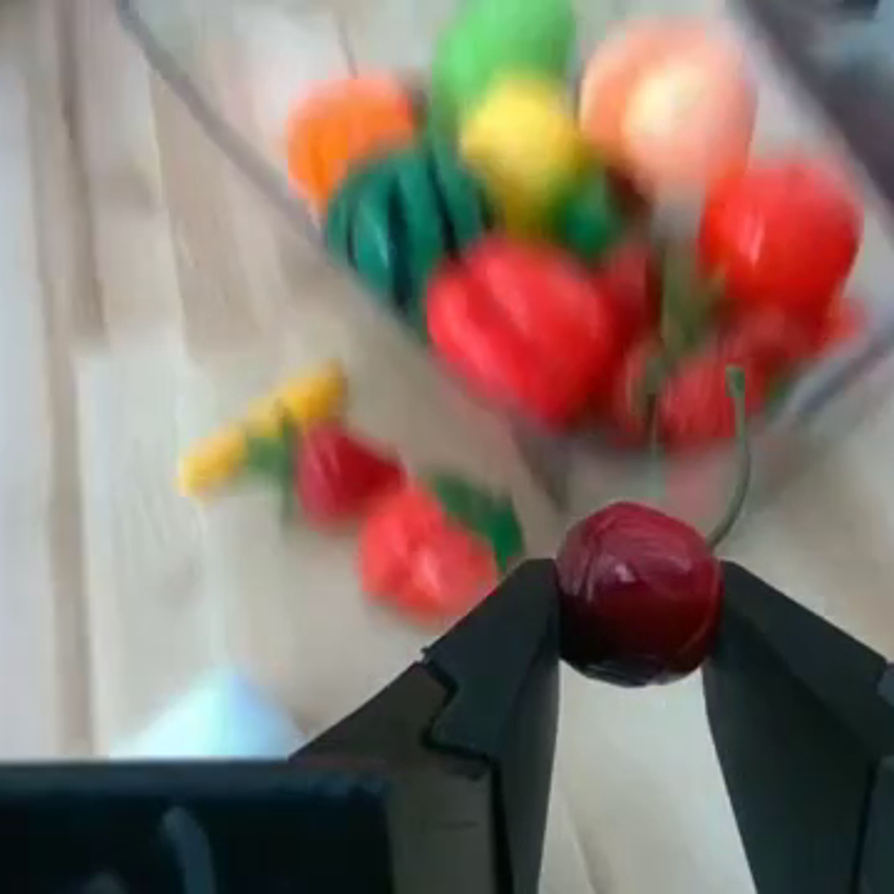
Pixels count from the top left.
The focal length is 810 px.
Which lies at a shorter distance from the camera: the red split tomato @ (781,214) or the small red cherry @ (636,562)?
the small red cherry
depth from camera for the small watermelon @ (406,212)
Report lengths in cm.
~25.3 cm
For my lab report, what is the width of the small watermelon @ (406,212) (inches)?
~1.9 in
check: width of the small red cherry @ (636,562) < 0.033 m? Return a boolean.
true
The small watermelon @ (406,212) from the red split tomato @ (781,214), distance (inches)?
~4.7 in
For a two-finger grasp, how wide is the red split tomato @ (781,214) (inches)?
~2.0 in
